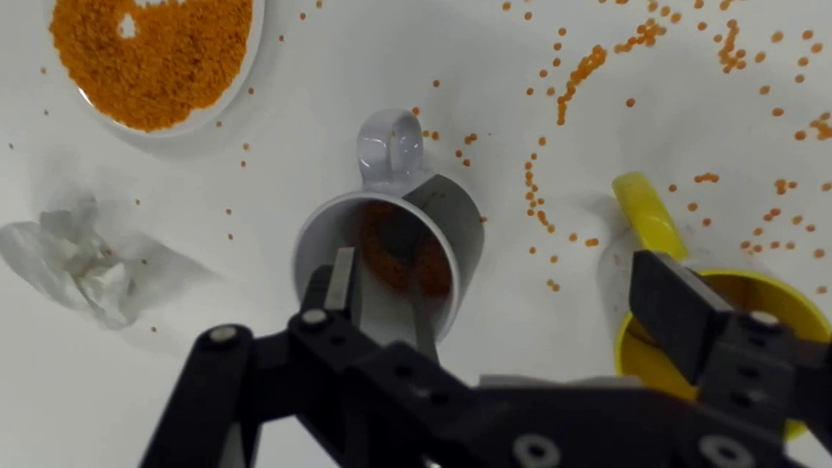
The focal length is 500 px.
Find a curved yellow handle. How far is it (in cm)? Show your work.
Pixel: (638, 199)
Endpoints: (633, 227), (665, 209)
Apparent size = √((665 - 633)² + (227 - 209)²) = 37 px
True size ≈ 1.7 cm
Distance = focal length · true size / apparent size = 500 · 1.7 / 37 = 23.0 cm
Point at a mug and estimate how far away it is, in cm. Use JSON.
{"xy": [401, 185], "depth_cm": 25.3}
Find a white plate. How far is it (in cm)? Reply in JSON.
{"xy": [204, 116], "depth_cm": 35.3}
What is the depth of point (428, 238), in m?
0.315
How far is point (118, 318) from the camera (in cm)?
39.4
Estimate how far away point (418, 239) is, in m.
0.319
